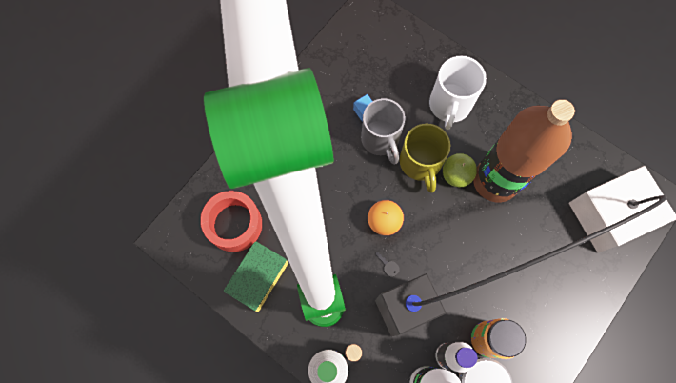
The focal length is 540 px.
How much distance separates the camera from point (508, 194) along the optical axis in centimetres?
95.9

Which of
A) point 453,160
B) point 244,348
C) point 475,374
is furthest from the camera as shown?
point 244,348

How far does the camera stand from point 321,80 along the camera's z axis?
42.53 inches

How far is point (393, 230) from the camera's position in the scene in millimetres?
951

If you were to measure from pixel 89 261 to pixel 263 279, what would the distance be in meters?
0.933

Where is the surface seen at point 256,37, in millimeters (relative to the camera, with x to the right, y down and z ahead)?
(-46, -86, 302)

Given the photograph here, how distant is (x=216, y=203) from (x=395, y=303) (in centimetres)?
36.8

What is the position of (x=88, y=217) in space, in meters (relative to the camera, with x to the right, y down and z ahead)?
(-0.782, 0.082, 1.661)

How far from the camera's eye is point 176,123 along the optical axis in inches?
68.89

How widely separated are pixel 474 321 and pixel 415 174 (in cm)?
28.3

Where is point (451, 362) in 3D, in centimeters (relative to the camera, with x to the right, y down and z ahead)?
(17.6, 26.4, 82.6)

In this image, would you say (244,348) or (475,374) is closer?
(475,374)

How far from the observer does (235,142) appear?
0.880 ft

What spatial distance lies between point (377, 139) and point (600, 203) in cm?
39.7

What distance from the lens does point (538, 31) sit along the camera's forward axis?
184.1 centimetres

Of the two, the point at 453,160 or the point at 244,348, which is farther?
the point at 244,348

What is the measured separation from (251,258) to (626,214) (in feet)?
2.129

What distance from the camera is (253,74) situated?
11.36 inches

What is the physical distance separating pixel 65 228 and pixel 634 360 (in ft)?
5.719

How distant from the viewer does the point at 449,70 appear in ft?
3.329

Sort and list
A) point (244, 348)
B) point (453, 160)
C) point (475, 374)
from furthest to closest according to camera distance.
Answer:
point (244, 348), point (453, 160), point (475, 374)

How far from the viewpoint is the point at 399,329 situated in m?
0.817
